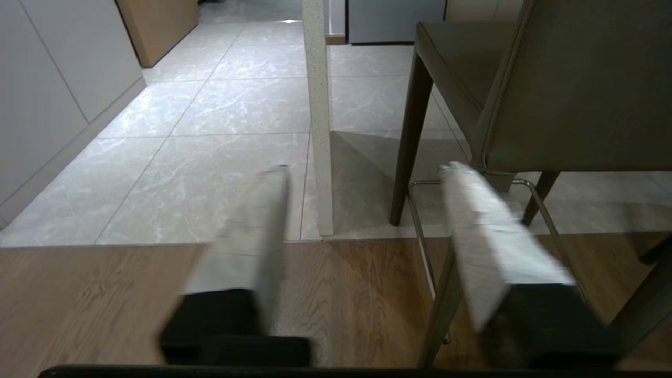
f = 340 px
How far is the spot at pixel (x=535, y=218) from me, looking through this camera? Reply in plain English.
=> It's roughly 101.7 cm from the lens.
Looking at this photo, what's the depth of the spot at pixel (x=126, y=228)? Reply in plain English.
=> The spot at pixel (x=126, y=228) sits about 100.0 cm away.
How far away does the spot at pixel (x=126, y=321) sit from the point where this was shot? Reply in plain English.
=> Looks like 79.6 cm.
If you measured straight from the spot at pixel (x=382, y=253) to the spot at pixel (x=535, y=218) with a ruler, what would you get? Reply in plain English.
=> It's about 48.5 cm.
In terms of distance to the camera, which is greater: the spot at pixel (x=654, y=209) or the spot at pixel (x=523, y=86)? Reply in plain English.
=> The spot at pixel (x=654, y=209), I'd say.
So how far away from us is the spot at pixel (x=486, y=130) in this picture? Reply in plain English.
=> 34.4 cm from the camera.
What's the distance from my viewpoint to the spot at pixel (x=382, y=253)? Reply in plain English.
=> The depth is 92.7 cm.
